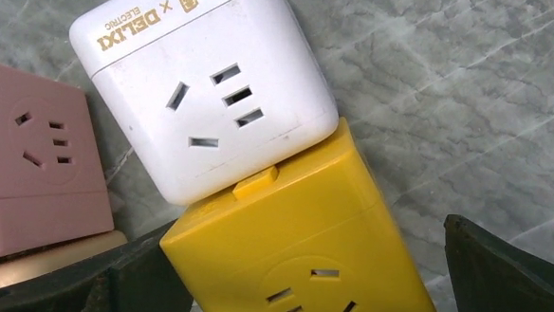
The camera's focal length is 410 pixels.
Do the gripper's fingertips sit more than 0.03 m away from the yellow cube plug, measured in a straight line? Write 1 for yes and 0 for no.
1
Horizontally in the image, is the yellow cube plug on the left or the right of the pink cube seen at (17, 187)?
right
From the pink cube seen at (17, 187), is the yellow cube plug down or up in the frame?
down
